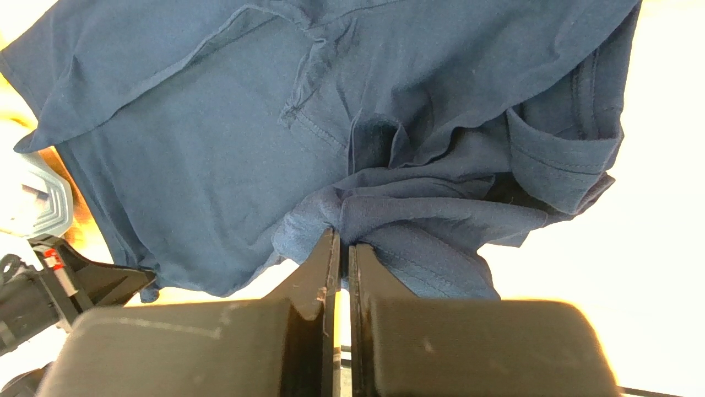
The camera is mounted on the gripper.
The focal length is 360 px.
Need depth of pixel (661, 168) from the camera. Give it in cm.

20.6 cm or so.

Need depth of pixel (494, 337) from the camera. Give it in cm.

3.2 cm or so.

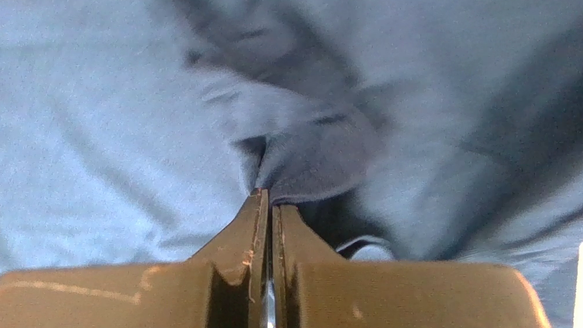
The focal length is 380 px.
Need depth of pixel (298, 125) from the camera. Give it in cm.

16.5 cm or so.

Need depth of pixel (241, 42) from the camera. Give it in cm.

15.0 cm or so.

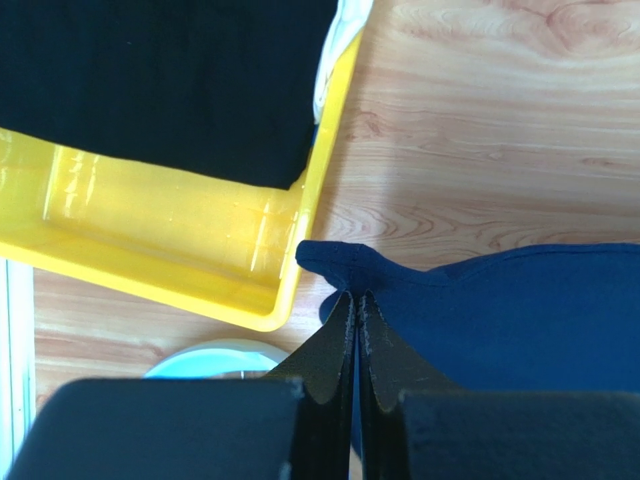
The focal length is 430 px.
Need depth of pixel (247, 309) from the camera. Give it in cm.

31.7 cm or so.

Need depth of pixel (574, 31) from the camera. Give it in cm.

31.9 cm or so.

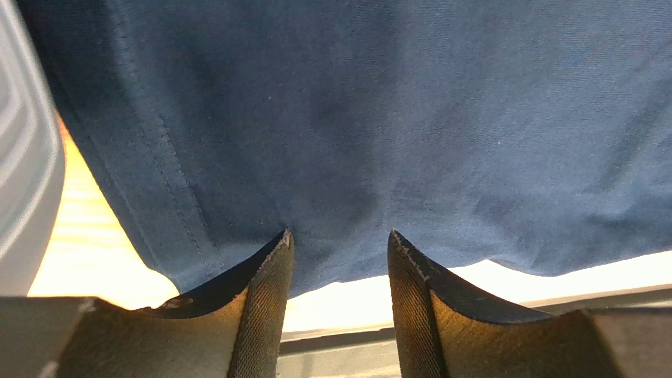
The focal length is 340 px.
Need depth of pixel (251, 263) from the camera. Give it in cm.

10.1 cm or so.

Need depth of pixel (88, 84) from the camera. Give it in cm.

9.3 cm or so.

